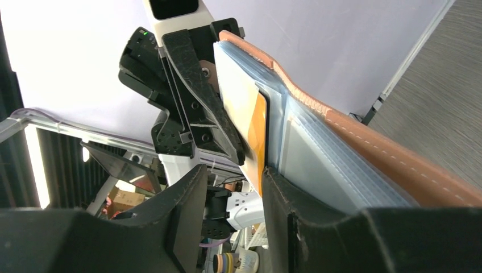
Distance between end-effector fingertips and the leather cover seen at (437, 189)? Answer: The leather cover seen at (437, 189) is 0.100 metres away.
